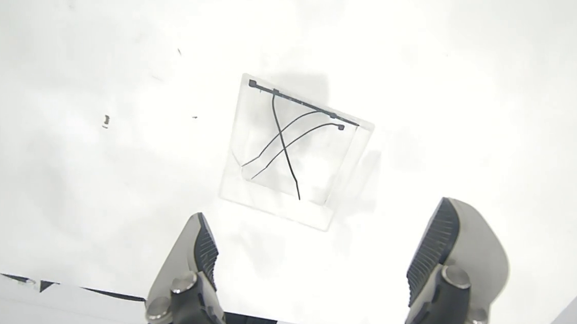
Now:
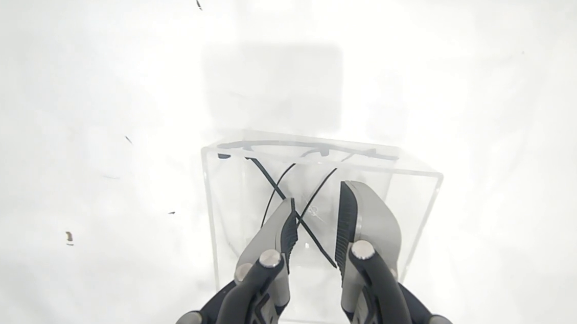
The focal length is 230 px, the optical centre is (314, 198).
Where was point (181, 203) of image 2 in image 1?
[205, 112]
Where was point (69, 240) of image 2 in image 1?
[105, 123]
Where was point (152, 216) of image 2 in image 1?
[180, 117]
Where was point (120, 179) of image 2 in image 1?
[164, 81]
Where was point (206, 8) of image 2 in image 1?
out of view
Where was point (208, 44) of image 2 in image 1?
out of view
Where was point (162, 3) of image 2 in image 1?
out of view
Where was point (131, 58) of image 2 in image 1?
out of view
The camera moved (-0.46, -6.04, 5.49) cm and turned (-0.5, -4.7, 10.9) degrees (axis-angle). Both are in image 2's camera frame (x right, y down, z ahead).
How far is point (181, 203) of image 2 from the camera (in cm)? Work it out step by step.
Same point in image 1: (205, 112)
Lens distortion: small
Corrected for the turn = (205, 112) rotated by (0.5, 4.7, -10.9) degrees = (213, 133)
Disparity in y = 133 − 203 = -70 px
Pixels from centre = 133 − 198 = -65 px
Depth = (focal length × move down − pixels from centre × move ahead) / disparity = (230 × (-6.04) − (-65) × 5.49) / (-70) = (-1389.2 − (-356.85)) / (-70) = -1032.35 / (-70) = 14.7 cm
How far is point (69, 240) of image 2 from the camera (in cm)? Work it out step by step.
Same point in image 1: (105, 123)
Lens distortion: small
Corrected for the turn = (105, 123) rotated by (0.5, 4.7, -10.9) degrees = (127, 162)
Disparity in y = 162 − 240 = -78 px
Pixels from centre = 162 − 198 = -36 px
Depth = (focal length × move down − pixels from centre × move ahead) / disparity = (230 × (-6.04) − (-36) × 5.49) / (-78) = (-1389.2 − (-197.64)) / (-78) = -1191.56 / (-78) = 15.3 cm
